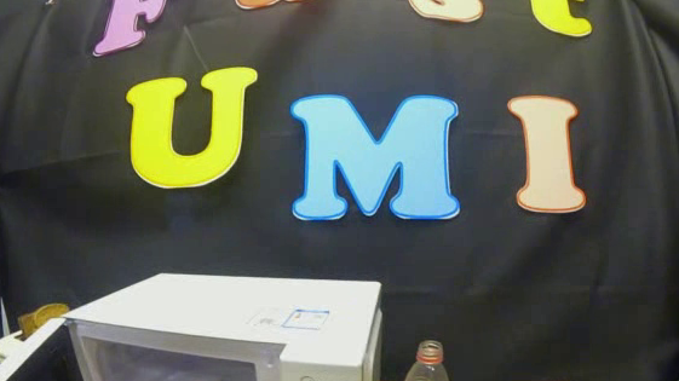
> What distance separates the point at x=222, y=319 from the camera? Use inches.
In this image, the depth of the point at x=222, y=319 is roughly 15.9 inches.
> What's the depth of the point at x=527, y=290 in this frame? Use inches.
The distance from the camera to the point at x=527, y=290 is 28.3 inches.
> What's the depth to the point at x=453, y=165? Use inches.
Measured from the camera, the point at x=453, y=165 is 30.6 inches away.
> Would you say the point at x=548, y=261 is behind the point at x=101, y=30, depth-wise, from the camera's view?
nope
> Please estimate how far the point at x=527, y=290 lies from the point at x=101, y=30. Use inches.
Measured in 3D, the distance from the point at x=527, y=290 to the point at x=101, y=30 is 51.8 inches.
